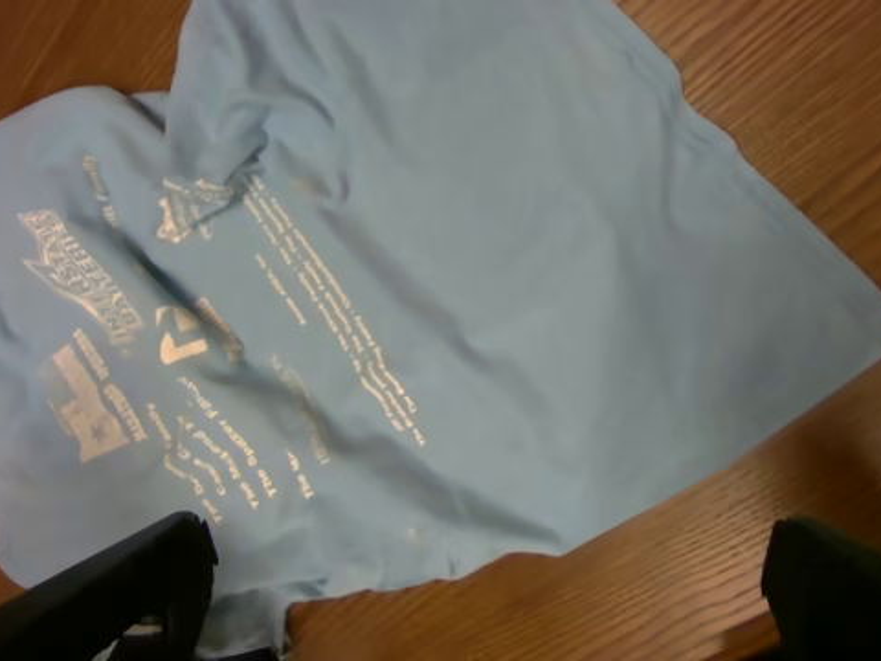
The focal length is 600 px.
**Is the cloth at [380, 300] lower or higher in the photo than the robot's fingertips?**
higher

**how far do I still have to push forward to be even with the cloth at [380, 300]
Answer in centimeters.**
~27.0 cm

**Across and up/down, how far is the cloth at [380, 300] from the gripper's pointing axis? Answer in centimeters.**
left: 6.8 cm; down: 6.6 cm

